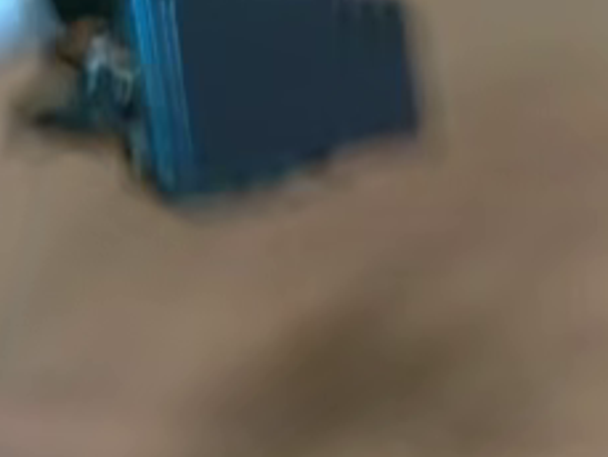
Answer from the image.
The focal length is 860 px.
What distance is there between pixel (x=505, y=402) and pixel (x=426, y=394) in metres?
Roughly 0.056 m.
Depth reading at pixel (x=426, y=394) in metres?
Roughly 0.531 m.
Please give distance of pixel (x=593, y=89) from pixel (x=1, y=367). Answer in metres.
Roughly 0.610 m.
Find the depth of pixel (x=569, y=304). Answer in metres.
Roughly 0.522 m.
Which one is more distant from the lens: pixel (x=513, y=219) or pixel (x=505, y=402)?
Pixel (x=513, y=219).
Give the depth of pixel (x=1, y=367) relative to the camera. Answer in metres.
Roughly 0.870 m.
What is the distance between pixel (x=569, y=304) and pixel (x=96, y=413), measured point to point in metres?
Roughly 0.394 m.
